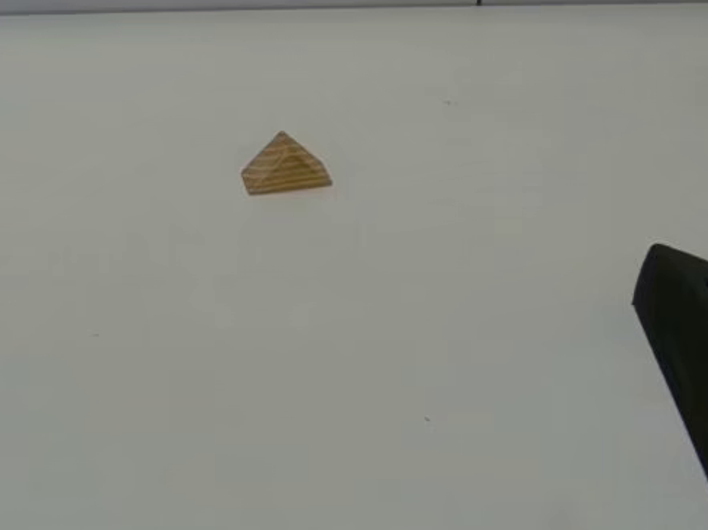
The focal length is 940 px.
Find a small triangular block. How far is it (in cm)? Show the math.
Position in the image: (282, 172)
Endpoints: (244, 167), (316, 157)
Size in pixels = √((316 - 244)² + (167 - 157)²) = 73 px
Physical size ≈ 4.1 cm
Depth = focal length × physical size / size in pixels = 940 × 4.1 / 73 = 52.8 cm
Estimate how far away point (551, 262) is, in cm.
47.1
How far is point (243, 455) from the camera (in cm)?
37.9
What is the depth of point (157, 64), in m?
0.651
